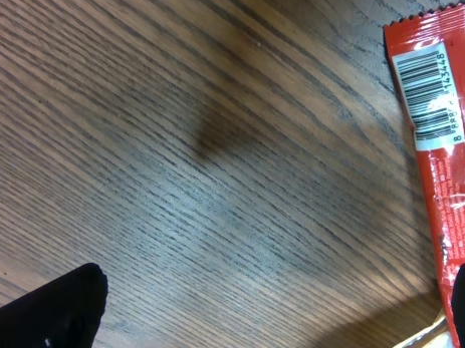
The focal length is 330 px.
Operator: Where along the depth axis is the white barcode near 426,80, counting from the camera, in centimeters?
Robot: Looks like 10.4 cm.
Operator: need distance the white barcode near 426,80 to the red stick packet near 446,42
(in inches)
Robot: Roughly 0.5 in.
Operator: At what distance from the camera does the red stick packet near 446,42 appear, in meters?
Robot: Estimated at 0.100 m.
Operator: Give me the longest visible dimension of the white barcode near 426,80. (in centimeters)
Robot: Approximately 3.2 cm.
